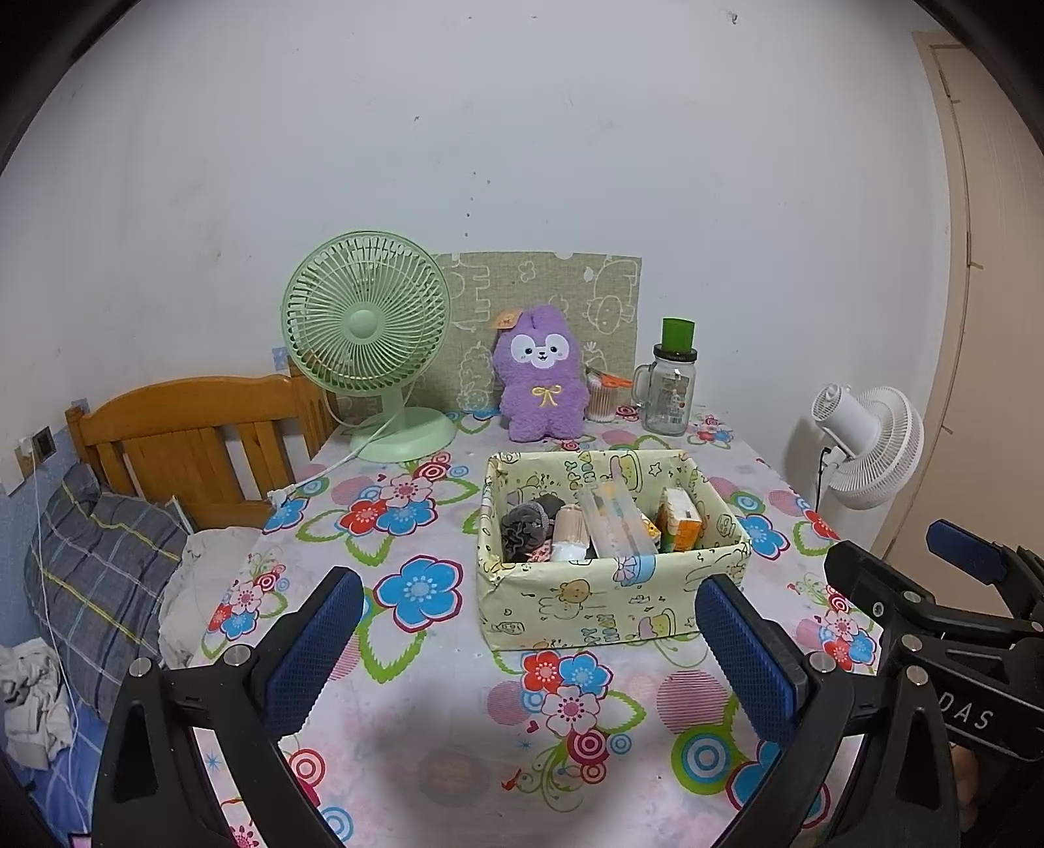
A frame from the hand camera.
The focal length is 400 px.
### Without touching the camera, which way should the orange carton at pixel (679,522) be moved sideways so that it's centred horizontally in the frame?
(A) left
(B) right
A

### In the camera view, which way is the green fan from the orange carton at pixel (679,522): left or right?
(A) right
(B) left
B

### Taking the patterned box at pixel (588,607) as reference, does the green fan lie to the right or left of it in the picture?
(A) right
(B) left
B

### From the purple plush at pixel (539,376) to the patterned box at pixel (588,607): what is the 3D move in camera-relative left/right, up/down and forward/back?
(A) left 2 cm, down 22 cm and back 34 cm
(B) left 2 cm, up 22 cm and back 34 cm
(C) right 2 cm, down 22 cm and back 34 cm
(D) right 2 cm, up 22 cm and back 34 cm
C

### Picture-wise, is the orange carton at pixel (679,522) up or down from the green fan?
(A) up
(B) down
B

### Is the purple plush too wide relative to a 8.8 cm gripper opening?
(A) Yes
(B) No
A

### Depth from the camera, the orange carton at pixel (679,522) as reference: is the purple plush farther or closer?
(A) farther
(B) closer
A

